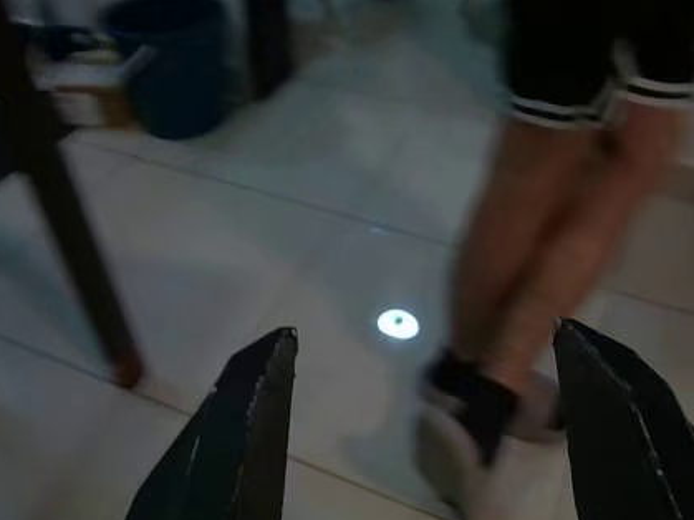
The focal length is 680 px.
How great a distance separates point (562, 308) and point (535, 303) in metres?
0.033

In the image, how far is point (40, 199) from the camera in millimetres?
812

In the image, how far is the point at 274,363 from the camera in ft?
0.328

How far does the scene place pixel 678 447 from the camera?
2.90 inches

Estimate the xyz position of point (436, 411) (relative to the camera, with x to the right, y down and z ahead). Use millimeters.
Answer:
(110, 188, 826)

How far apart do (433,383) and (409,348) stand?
0.523ft

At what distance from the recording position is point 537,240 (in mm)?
820

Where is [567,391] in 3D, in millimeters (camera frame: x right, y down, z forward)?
(35, 21, 106)

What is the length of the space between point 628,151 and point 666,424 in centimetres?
76.7

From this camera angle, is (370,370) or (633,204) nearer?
(633,204)

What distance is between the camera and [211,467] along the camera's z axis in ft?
0.241

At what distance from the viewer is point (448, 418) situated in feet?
2.648

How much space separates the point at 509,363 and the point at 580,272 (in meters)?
0.141

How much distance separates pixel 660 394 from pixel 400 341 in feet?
3.391

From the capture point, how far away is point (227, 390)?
9.0 cm

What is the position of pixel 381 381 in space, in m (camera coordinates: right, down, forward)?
(0.054, 0.192, 1.052)

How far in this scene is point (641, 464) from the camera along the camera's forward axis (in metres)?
0.076

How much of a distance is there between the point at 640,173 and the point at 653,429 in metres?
0.781

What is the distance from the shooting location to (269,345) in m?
0.104
